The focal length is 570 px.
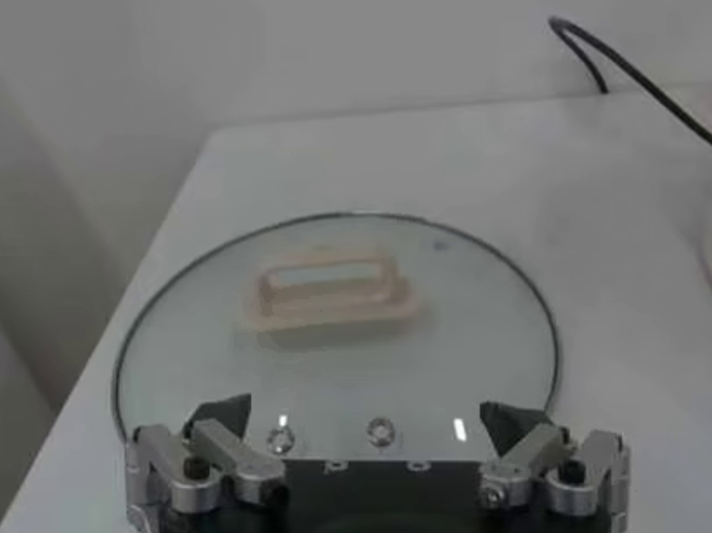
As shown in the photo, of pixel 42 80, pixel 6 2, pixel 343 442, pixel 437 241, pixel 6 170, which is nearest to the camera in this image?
pixel 343 442

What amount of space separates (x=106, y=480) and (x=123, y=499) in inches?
0.69

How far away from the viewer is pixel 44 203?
727mm

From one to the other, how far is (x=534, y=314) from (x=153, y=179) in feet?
1.701

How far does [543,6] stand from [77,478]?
60.3 centimetres

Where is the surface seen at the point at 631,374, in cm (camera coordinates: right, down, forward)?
(16.1, 6.3, 33.6)

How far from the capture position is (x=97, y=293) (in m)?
0.821

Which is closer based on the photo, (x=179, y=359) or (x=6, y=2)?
(x=179, y=359)

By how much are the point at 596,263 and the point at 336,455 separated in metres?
0.244

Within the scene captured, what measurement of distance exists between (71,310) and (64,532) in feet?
2.064

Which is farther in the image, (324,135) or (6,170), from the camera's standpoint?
(6,170)

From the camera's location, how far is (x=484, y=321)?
0.374m

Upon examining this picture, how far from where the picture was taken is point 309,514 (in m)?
0.141

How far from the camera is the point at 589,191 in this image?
496 mm

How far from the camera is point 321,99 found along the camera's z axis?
657 mm

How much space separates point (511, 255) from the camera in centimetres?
43.5

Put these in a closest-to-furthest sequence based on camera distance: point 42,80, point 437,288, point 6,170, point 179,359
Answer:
point 179,359 → point 437,288 → point 42,80 → point 6,170

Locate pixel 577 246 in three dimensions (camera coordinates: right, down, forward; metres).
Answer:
(0.168, -0.015, 0.437)

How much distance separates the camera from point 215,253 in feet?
1.489

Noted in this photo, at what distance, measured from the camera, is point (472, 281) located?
0.407m

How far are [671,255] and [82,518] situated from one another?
16.42 inches

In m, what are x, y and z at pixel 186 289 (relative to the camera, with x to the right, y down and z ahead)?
(-0.127, 0.017, 0.421)

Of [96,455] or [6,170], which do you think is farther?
[6,170]
